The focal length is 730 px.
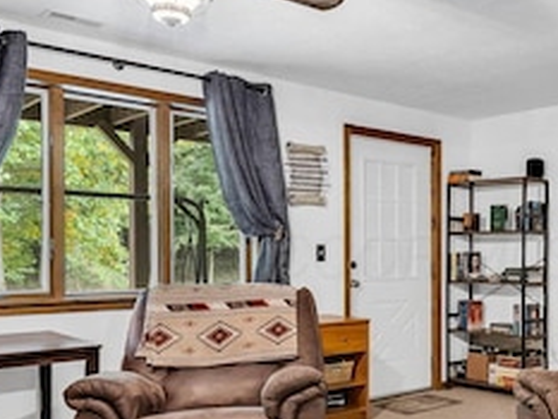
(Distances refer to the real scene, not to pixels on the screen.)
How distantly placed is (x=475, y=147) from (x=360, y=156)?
128 centimetres

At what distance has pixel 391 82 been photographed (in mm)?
5003

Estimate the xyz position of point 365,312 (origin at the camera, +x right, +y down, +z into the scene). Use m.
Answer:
(0.68, 0.79, 5.50)

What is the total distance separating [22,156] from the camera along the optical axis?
14.0 feet

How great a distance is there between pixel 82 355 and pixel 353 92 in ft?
9.12

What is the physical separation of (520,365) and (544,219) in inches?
46.4

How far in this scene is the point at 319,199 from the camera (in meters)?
5.20

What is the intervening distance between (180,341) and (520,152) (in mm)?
3410

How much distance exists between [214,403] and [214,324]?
398mm

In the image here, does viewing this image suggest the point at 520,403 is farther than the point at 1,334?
No

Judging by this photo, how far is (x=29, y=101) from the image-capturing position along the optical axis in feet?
14.2

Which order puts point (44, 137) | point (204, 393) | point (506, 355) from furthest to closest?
point (506, 355) > point (44, 137) > point (204, 393)

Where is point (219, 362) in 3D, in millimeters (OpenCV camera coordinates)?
(-266, 752, 3619)

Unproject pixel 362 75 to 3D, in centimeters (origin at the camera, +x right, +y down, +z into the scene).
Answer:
(58, -88, 484)

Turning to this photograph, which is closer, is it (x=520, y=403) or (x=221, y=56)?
(x=520, y=403)

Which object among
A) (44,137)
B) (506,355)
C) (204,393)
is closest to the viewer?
(204,393)

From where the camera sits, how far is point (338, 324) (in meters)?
4.73

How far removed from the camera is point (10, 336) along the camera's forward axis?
3912 millimetres

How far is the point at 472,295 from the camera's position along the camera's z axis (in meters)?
6.02

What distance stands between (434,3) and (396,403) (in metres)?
3.11

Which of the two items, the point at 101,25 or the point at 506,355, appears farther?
the point at 506,355

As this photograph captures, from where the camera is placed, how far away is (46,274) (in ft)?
13.9

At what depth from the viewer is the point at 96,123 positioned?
454 centimetres
